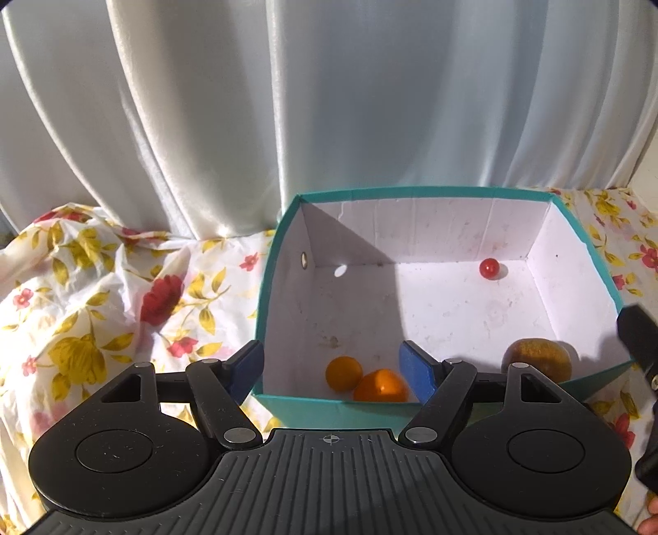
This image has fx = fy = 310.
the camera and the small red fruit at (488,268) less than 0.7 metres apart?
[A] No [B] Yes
B
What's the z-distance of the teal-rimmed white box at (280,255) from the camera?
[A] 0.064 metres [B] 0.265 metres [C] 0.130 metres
B
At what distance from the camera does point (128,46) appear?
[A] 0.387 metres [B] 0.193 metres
B
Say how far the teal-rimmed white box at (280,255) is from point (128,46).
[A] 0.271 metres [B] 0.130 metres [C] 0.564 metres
A
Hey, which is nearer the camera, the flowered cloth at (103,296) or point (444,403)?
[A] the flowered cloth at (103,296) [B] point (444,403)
B
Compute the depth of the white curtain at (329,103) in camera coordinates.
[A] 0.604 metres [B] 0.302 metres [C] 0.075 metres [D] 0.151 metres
B
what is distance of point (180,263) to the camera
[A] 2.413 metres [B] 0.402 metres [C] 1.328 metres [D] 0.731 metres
B
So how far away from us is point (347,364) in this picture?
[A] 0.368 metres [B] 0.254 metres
B
